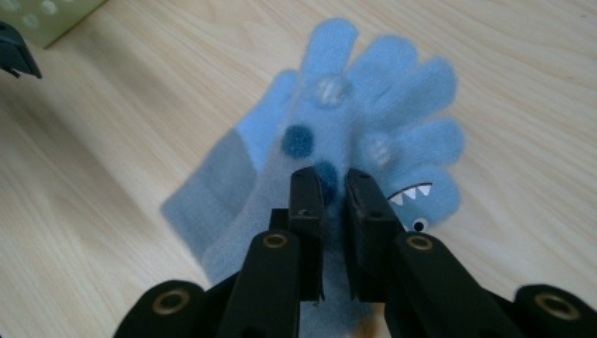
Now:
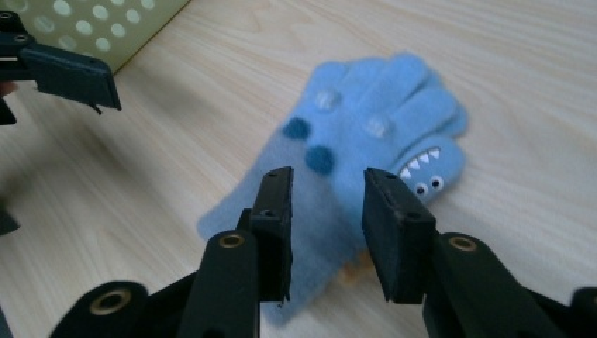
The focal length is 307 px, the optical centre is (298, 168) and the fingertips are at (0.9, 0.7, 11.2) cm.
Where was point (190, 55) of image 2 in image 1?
[144, 33]
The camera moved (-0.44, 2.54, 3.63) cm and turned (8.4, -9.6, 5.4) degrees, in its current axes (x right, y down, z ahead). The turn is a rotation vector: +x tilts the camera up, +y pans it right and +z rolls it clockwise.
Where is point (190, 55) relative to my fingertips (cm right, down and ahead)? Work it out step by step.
In image 1: (144, 33)
Lens distortion: small
With the camera's turn undone = (144, 33) rotated by (-8.4, 9.6, -5.4) degrees = (201, 102)
Parallax in y = 102 − 55 = 47 px
Pixels from centre = 102 − 168 = -66 px
Depth = (focal length × move down − pixels from centre × move ahead) / parallax = (307 × 2.54 − (-66) × 3.63) / 47 = (779.78 − (-239.58)) / 47 = 1019.36 / 47 = 21.7 cm
Right of the camera = (x − centre x) × depth / focal length = (190 − 298) × 21.7 / 307 = -7.6 cm
Down from the camera = (y − centre y) × depth / focal length = (55 − 168) × 21.7 / 307 = -8.0 cm
From the fingertips = (right, down, depth) − fingertips = (-7.6, -8.0, 21.7) − (0.9, 0.7, 11.2) = (-8.5, -8.7, 10.5) cm
Would the fingertips close on that exact spot? no
